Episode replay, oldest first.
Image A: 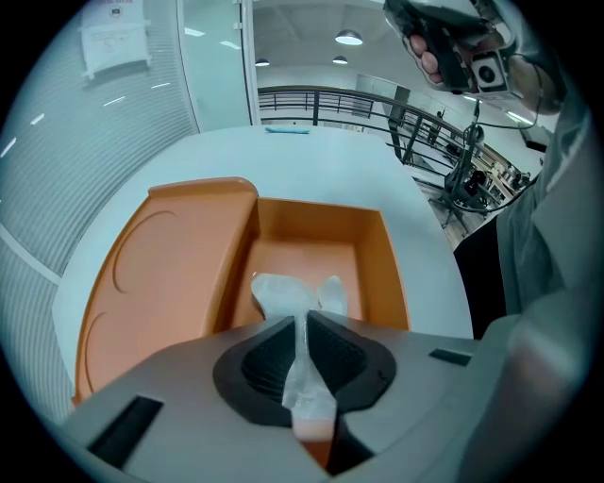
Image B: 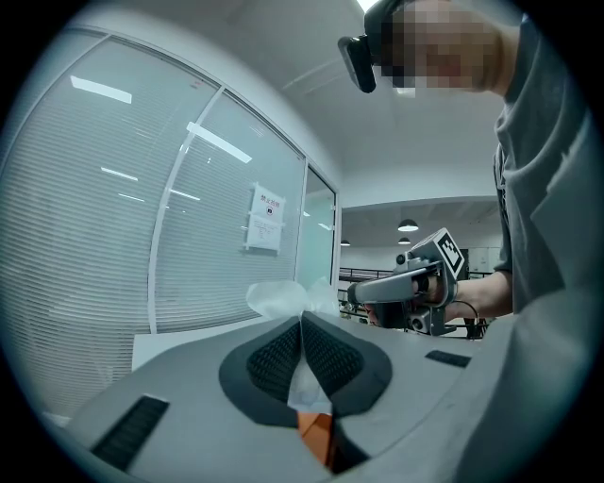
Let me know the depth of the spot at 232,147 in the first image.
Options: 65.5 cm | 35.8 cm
35.8 cm
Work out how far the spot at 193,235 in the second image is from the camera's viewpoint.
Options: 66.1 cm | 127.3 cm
66.1 cm
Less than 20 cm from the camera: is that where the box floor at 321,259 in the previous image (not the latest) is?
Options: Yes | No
Yes
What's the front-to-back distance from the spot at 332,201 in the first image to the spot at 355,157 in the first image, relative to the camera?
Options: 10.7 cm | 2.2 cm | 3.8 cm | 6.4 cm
10.7 cm
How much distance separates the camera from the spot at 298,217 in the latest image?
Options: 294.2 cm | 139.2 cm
139.2 cm
